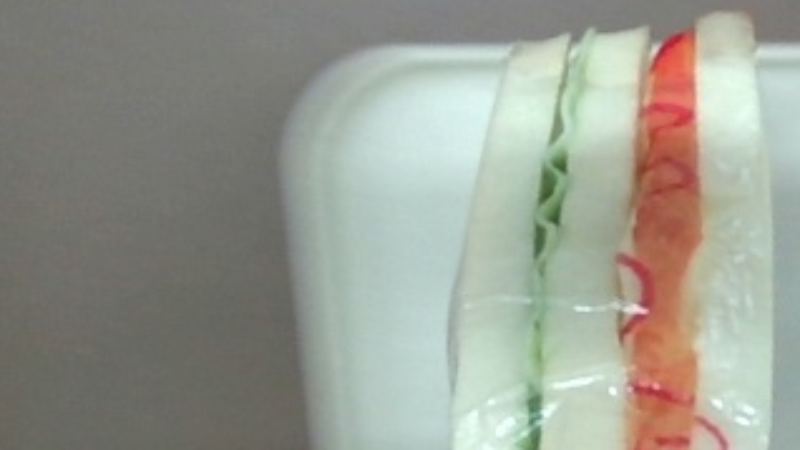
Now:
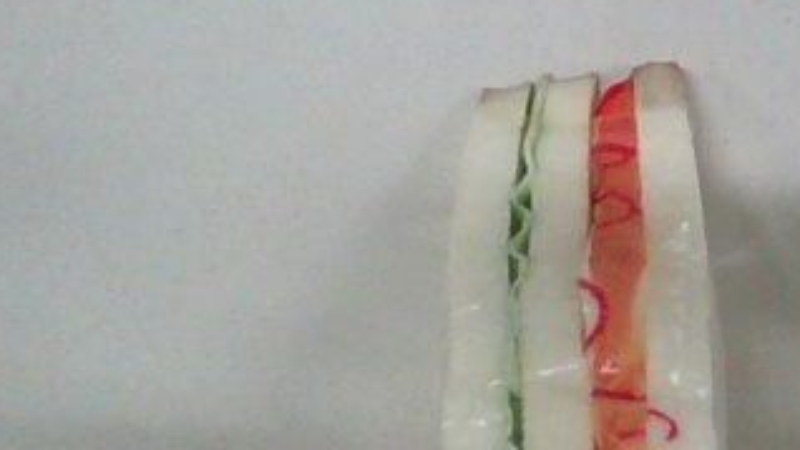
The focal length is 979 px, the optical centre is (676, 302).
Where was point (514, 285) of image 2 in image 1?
moved
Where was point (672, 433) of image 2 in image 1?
moved
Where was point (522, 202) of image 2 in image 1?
moved
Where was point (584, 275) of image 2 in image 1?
moved
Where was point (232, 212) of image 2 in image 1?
hidden
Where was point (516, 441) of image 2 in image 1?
moved
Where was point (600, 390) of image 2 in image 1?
moved
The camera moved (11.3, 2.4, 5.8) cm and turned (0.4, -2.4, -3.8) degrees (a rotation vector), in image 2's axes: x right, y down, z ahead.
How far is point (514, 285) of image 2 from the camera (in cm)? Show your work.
In image 1: it moved, so can't triangulate
Depth by eye ≈ 16.3 cm
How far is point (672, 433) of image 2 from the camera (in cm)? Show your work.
In image 1: it moved, so can't triangulate
Depth by eye ≈ 15.5 cm
